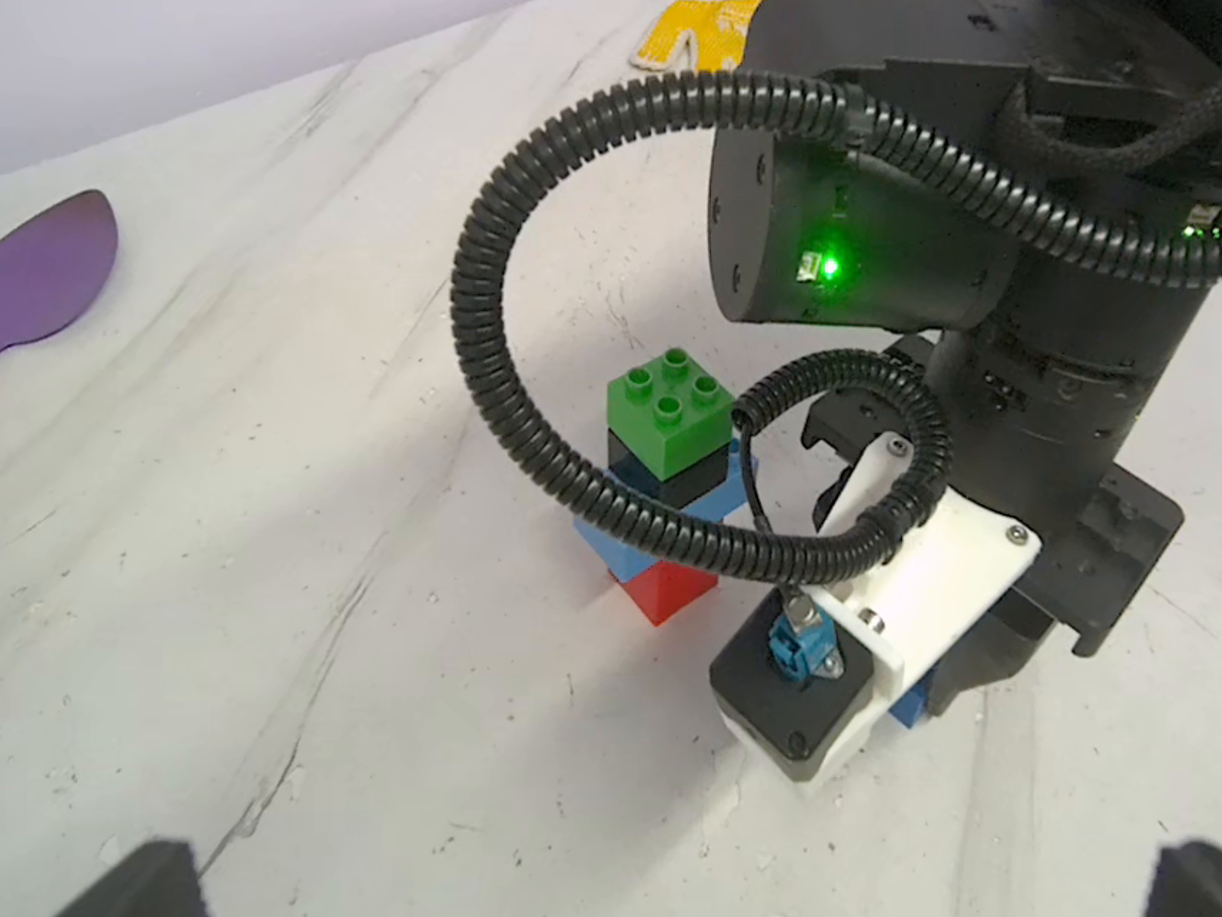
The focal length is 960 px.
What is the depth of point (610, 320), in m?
0.508
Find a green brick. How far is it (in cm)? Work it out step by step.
Position in the image: (668, 409)
Edges: (621, 440), (719, 384)
Apparent size = √((719 − 621)² + (440 − 384)²) = 113 px
Real size ≈ 3.8 cm
Distance from the camera = focal length × real size ÷ apparent size = 960 × 3.8 ÷ 113 = 32.3 cm
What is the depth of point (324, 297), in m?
0.506
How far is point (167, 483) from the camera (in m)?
0.411
